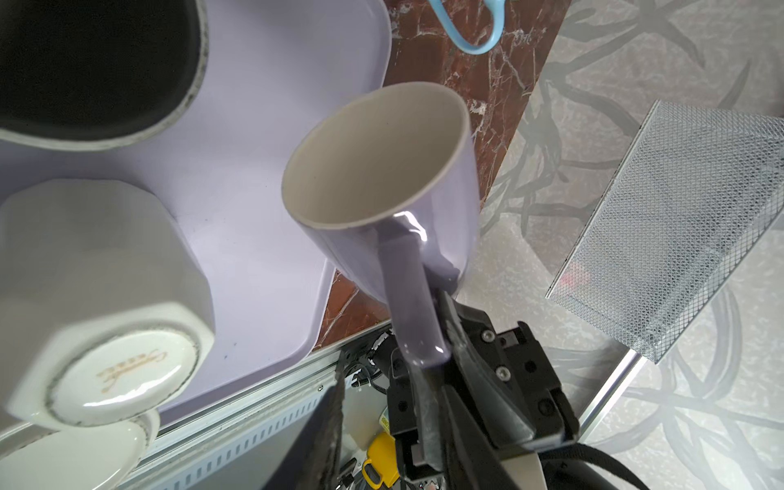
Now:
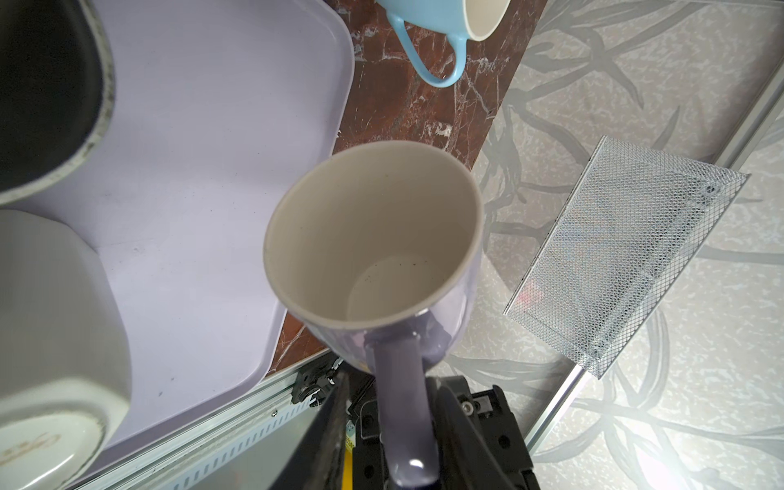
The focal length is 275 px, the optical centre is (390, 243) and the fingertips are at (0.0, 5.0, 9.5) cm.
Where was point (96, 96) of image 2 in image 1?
[196, 53]
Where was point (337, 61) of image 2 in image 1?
[374, 38]
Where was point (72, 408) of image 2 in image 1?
[176, 328]
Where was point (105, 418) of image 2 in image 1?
[198, 343]
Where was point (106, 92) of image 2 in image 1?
[202, 49]
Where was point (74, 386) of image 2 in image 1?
[177, 310]
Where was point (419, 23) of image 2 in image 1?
out of view
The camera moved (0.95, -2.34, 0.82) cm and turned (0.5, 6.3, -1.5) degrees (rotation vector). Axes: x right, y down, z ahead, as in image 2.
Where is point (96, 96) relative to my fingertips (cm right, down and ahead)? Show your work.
Match in image 1: (196, 53)
Lens distortion: small
Without the rotation = (196, 53) rotated by (-0.5, -6.3, 1.5) degrees = (154, 34)
Disparity in y = 34 - 96 = -62 px
Pixels from centre = 34 - 243 = -209 px
Depth = (focal length × move down - pixels from centre × move ahead) / disparity = (275 × (-2.34) - (-209) × 0.82) / (-62) = (-643.5 - (-171.38)) / (-62) = -472.12 / (-62) = 7.6 cm
Right of the camera ≈ -8.2 cm
Down from the camera ≈ -3.8 cm
From the fingertips = (right, down, depth) - fingertips = (-8.2, -3.8, 7.6) - (0.0, 5.0, 9.5) = (-8.2, -8.8, -1.9) cm
Between the fingers? no
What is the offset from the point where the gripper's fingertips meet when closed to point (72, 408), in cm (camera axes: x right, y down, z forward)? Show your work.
Match in image 1: (176, 328)
Lens distortion: small
Without the rotation = (176, 328) rotated by (-0.5, -6.3, 1.5) degrees = (119, 333)
Disparity in y = 333 - 408 = -75 px
Pixels from centre = 333 - 243 = 90 px
Depth = (focal length × move down - pixels from centre × move ahead) / disparity = (275 × (-2.34) - 90 × 0.82) / (-75) = (-643.5 - 73.8) / (-75) = -717.3 / (-75) = 9.6 cm
Right of the camera ≈ -11.1 cm
Down from the camera ≈ 5.4 cm
From the fingertips = (right, down, depth) - fingertips = (-11.1, 5.4, 9.6) - (0.0, 5.0, 9.5) = (-11.1, 0.4, 0.1) cm
Between the fingers? no
